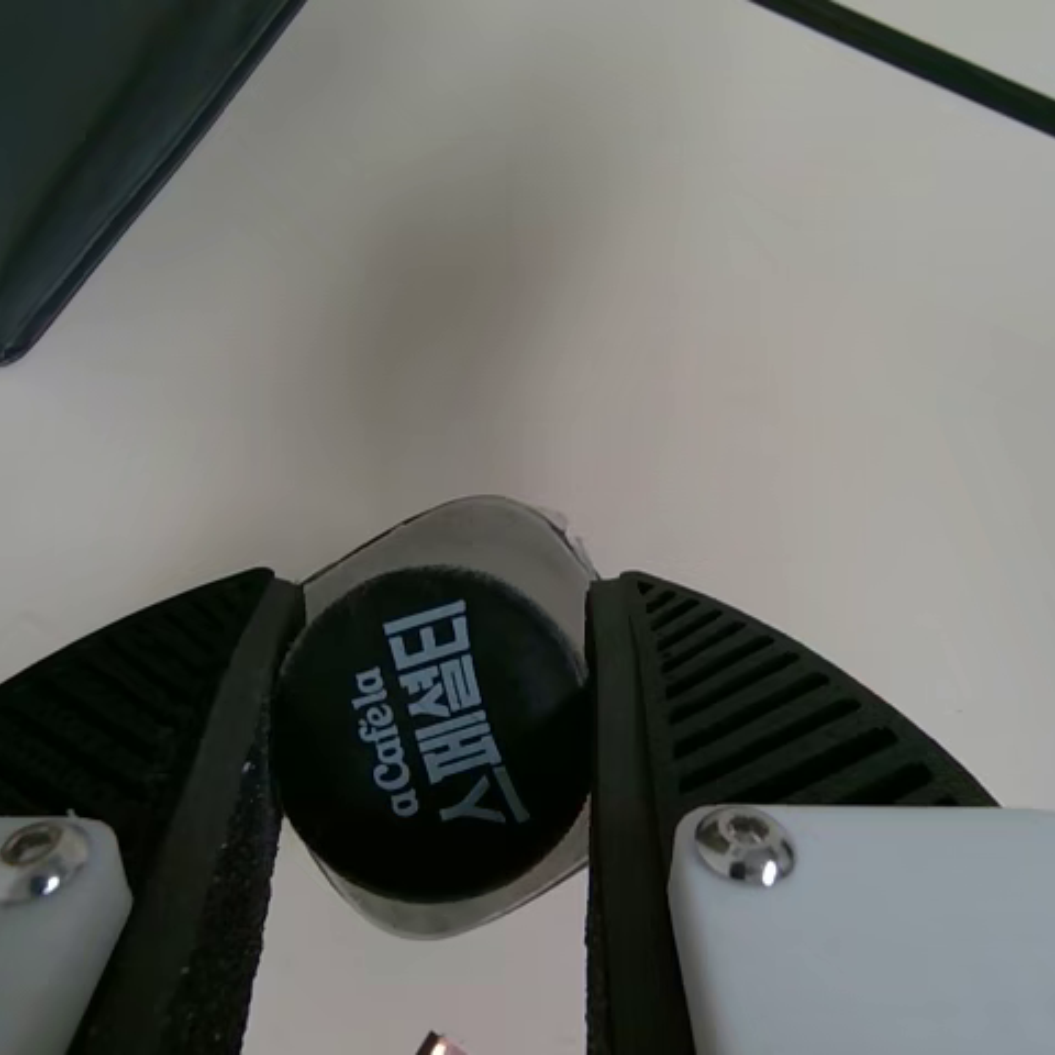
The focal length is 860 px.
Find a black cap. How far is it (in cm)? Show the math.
Position in the image: (429, 730)
Endpoints: (431, 568), (431, 900)
Span in pixels = 900 - 568 = 332 px
True span ≈ 4.0 cm
Distance from the camera = focal length · true span / span in pixels = 860 · 4.0 / 332 = 10.4 cm
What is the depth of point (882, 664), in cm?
27.5
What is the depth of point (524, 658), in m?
0.103
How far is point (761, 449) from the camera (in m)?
0.294
